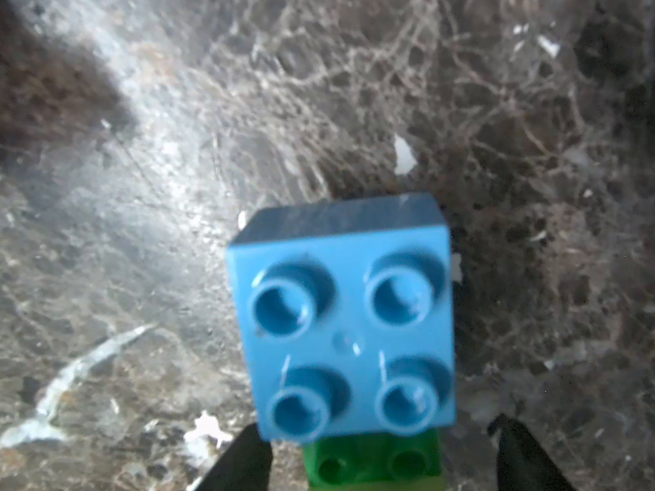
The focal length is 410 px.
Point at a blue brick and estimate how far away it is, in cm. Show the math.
Position in the image: (339, 273)
Edge pixels: (240, 331), (452, 310)
Size in pixels = √((452 − 240)² + (331 − 310)²) = 213 px
Actual size ≈ 3.1 cm
Depth = focal length × actual size / size in pixels = 410 × 3.1 / 213 = 6.0 cm
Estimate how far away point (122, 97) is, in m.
0.09
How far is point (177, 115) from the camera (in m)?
0.09
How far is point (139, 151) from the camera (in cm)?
9.1
